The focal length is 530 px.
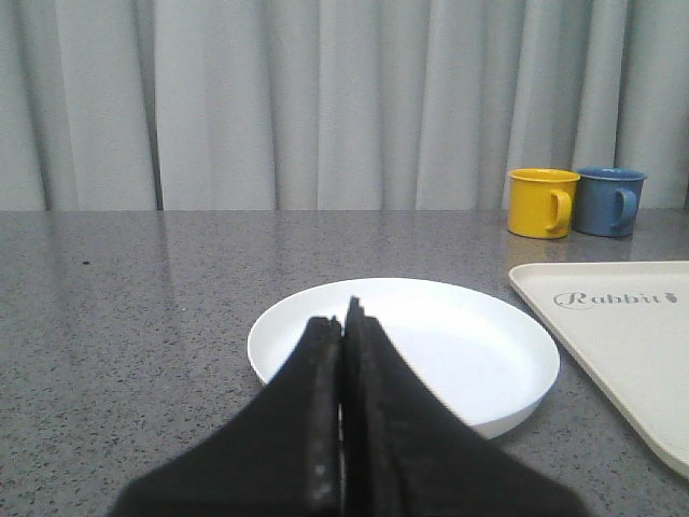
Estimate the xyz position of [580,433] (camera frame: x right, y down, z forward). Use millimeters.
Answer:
(119, 100, 269)

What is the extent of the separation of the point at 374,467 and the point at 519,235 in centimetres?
57.5

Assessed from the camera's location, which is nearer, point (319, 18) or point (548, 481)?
point (548, 481)

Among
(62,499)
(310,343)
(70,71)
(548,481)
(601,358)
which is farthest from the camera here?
(70,71)

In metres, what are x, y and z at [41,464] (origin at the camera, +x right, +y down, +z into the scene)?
(-0.142, 0.107, 0.248)

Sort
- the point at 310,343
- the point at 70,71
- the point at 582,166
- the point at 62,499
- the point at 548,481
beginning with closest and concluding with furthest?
the point at 548,481 < the point at 310,343 < the point at 62,499 < the point at 70,71 < the point at 582,166

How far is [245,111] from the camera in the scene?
0.684m

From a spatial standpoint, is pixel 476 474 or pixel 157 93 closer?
pixel 476 474

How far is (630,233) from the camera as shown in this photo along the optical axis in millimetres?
607

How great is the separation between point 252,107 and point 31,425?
486 mm

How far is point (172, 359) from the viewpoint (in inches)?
13.50

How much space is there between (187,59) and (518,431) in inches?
22.68

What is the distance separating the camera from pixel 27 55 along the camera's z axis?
2.190 feet

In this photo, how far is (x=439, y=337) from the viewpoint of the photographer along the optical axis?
0.369 metres

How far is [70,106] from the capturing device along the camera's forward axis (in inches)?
26.35

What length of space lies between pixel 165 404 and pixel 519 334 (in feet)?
0.735

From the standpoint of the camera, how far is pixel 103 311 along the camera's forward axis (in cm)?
41.5

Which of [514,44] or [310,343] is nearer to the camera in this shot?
[310,343]

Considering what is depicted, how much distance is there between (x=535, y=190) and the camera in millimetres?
581

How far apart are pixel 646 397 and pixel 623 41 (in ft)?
1.789

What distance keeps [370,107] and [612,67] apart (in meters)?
0.311

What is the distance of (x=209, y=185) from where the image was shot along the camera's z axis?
28.11 inches

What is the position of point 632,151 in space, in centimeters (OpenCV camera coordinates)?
(39.0, -11.3, 72.3)
